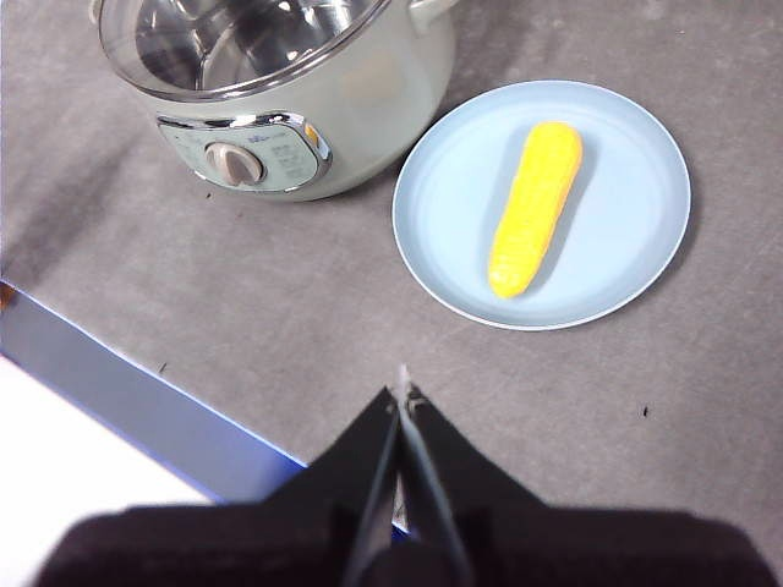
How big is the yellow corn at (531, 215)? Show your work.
True span ≈ 12.8 cm
Edge pixels: (504, 298), (562, 124)
Apparent span = √((562 − 504)² + (298 − 124)²) = 183 px
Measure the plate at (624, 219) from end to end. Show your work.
True span ≈ 19.9 cm
Edge pixels: (393, 205), (689, 205)
Apparent span = 689 − 393 = 296 px
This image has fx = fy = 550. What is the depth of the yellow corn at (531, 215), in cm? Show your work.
Depth = focal length × true span ÷ apparent span = 550 × 12.8 ÷ 183 = 38.5 cm
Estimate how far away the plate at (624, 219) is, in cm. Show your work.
Depth = focal length × true span ÷ apparent span = 550 × 19.9 ÷ 296 = 37.0 cm
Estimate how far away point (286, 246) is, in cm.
45.0
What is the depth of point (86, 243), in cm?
50.6
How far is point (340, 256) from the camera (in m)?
0.433
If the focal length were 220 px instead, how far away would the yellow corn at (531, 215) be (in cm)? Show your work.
Depth = focal length × true span ÷ apparent span = 220 × 12.8 ÷ 183 = 15.4 cm
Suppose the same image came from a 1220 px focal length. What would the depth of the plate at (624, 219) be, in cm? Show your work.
Depth = focal length × true span ÷ apparent span = 1220 × 19.9 ÷ 296 = 82.0 cm
